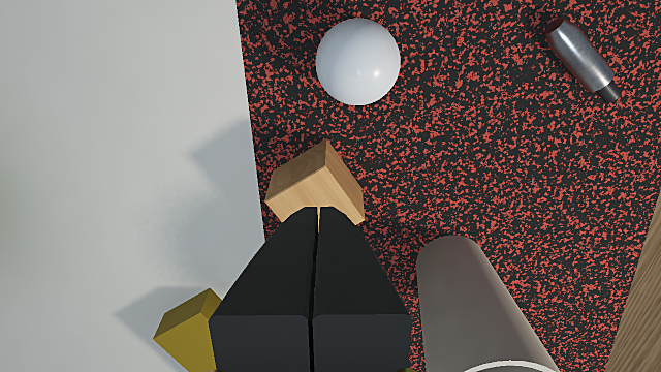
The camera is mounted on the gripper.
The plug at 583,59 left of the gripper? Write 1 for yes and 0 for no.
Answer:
0
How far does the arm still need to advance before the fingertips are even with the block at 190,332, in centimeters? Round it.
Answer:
approx. 11 centimeters
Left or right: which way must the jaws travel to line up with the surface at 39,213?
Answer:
left
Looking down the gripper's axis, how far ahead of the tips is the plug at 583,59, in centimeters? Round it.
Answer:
approx. 12 centimeters
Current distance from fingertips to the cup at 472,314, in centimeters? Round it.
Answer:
approx. 13 centimeters
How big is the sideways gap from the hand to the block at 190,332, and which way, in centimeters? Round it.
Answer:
left by 9 centimeters
